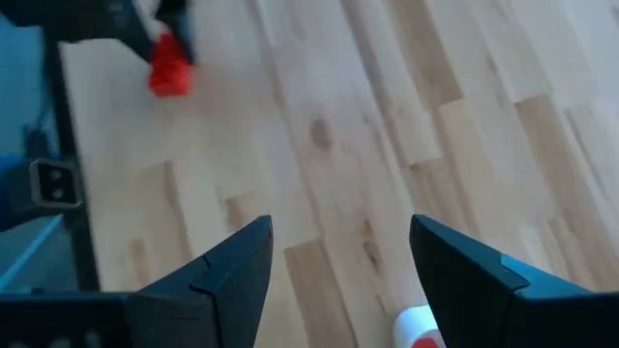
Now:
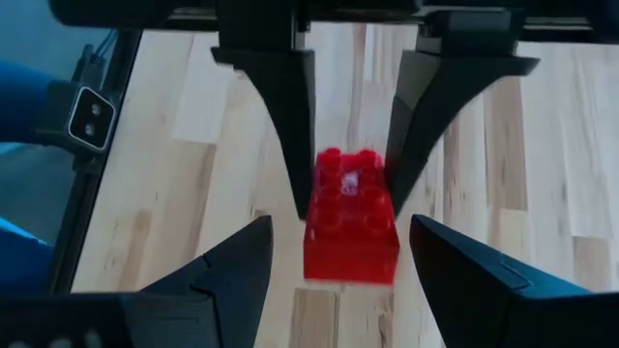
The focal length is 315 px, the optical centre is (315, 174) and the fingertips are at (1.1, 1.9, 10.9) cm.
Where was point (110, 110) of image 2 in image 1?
[69, 172]
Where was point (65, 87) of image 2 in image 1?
[19, 169]
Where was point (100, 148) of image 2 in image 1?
[75, 205]
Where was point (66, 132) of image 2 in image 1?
[39, 202]
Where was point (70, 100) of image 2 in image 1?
[28, 177]
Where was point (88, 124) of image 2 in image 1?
[56, 189]
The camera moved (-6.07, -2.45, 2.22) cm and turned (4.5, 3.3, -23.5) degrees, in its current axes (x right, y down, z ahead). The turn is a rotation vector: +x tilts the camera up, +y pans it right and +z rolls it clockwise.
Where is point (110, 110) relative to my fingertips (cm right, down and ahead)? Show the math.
Match in image 1: (69, 172)
Lens distortion: small
With the camera's turn undone = (69, 172) rotated by (-4.5, -3.3, 23.5) degrees = (59, 91)
Parallax in x = 59 − 110 = -51 px
Pixels from centre = 59 − 315 = -256 px
Depth = (focal length × move right − pixels from centre × move ahead) / parallax = (315 × (-6.07) − (-256) × 2.22) / (-51) = (-1912.05 − (-568.32)) / (-51) = -1343.73 / (-51) = 26.3 cm
Right of the camera ≈ -17.3 cm
Down from the camera ≈ -5.4 cm
Offset = (right, down, depth) − fingertips = (-17.3, -5.4, 26.3) − (1.1, 1.9, 10.9) = (-18.4, -7.3, 15.4) cm
Between the fingers? no
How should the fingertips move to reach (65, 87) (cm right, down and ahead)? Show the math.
Match in image 1: (19, 169)
Lens distortion: small
With the camera's turn undone = (19, 169) rotated by (-4.5, -3.3, 23.5) degrees = (11, 67)
Parallax in x = 11 − 65 = -54 px
Pixels from centre = 11 − 315 = -304 px
Depth = (focal length × move right − pixels from centre × move ahead) / parallax = (315 × (-6.07) − (-304) × 2.22) / (-54) = (-1912.05 − (-674.88)) / (-54) = -1237.17 / (-54) = 22.9 cm
Right of the camera ≈ -18.5 cm
Down from the camera ≈ -6.5 cm
Offset = (right, down, depth) − fingertips = (-18.5, -6.5, 22.9) − (1.1, 1.9, 10.9) = (-19.6, -8.4, 12.0) cm
Between the fingers? no
